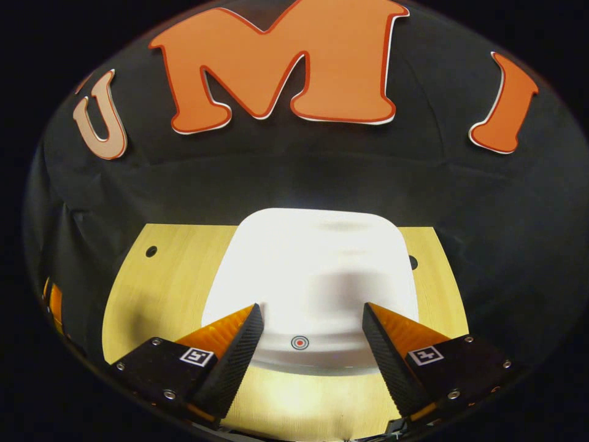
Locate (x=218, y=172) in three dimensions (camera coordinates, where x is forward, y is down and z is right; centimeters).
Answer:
(36.5, -11.0, -15.5)

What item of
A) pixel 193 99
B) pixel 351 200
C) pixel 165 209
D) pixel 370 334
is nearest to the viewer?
pixel 370 334

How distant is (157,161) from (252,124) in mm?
243

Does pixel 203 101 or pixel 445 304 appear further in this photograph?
pixel 445 304

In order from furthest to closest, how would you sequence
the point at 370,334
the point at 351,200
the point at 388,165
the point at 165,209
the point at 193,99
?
the point at 165,209
the point at 351,200
the point at 388,165
the point at 193,99
the point at 370,334

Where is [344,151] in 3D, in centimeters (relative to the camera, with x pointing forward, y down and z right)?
(30.1, -13.1, 8.1)

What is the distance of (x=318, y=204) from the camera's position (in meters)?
0.45

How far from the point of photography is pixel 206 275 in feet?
1.62

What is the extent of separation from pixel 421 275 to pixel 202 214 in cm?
67.3

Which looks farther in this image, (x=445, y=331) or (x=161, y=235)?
(x=161, y=235)

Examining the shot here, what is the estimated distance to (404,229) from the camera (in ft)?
1.88

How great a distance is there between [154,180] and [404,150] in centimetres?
55.3

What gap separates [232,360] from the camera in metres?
0.07

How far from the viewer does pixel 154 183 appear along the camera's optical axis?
40.9cm

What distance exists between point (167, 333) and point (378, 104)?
0.69 meters

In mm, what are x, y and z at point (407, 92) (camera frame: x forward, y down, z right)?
(177, -201, 146)

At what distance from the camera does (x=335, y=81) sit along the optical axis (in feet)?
0.60

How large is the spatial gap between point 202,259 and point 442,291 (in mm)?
710

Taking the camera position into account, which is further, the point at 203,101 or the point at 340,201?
the point at 340,201

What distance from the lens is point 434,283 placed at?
429 mm

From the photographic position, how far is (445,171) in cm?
30.0

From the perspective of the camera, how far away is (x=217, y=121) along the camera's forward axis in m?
0.25

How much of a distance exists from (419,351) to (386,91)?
0.982 ft
